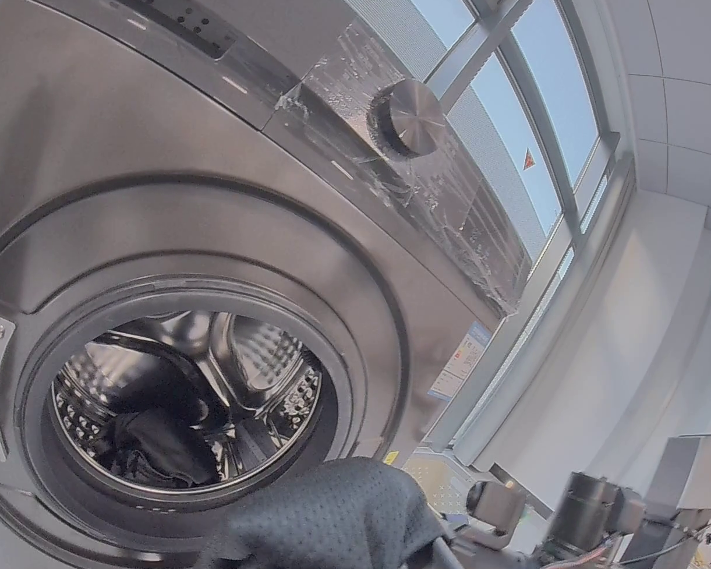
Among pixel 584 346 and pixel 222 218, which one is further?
pixel 584 346

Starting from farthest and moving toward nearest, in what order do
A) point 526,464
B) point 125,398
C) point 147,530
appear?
point 526,464 → point 125,398 → point 147,530

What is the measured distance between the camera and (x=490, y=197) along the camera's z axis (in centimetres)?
30.9

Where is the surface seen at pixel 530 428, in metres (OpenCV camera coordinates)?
(1.305, 1.039, 1.868)

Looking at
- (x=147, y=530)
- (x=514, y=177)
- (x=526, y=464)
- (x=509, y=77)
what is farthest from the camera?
(x=526, y=464)

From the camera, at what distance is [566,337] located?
198.1 cm

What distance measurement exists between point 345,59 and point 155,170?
0.467ft

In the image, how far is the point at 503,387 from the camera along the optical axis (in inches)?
76.04

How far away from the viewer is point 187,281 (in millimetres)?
189

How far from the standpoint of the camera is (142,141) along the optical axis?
150 millimetres

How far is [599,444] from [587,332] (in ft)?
2.754

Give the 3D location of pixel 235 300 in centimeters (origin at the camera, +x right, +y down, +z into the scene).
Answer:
(-8.5, 1.0, 20.8)

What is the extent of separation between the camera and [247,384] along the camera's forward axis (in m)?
0.569

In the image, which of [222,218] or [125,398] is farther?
[125,398]

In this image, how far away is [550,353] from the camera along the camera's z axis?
6.527 feet

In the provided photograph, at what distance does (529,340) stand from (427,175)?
215.5 cm

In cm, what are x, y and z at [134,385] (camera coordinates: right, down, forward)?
(-39.7, 16.6, 44.8)

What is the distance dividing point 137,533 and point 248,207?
13.76 inches

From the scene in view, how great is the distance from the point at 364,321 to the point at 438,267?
0.090m

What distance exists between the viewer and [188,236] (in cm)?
18.9

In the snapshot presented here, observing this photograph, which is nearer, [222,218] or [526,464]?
[222,218]

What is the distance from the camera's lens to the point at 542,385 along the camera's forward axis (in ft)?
6.370
